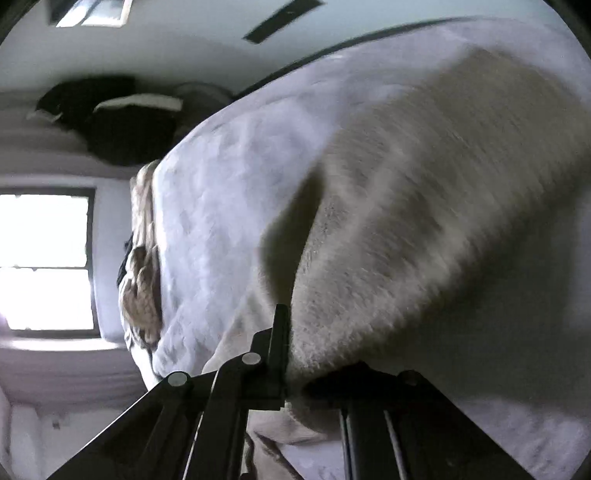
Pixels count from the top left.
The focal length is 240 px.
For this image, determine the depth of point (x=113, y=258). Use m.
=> 1.473
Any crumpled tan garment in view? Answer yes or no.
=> yes
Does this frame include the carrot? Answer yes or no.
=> no
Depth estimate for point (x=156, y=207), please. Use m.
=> 0.513
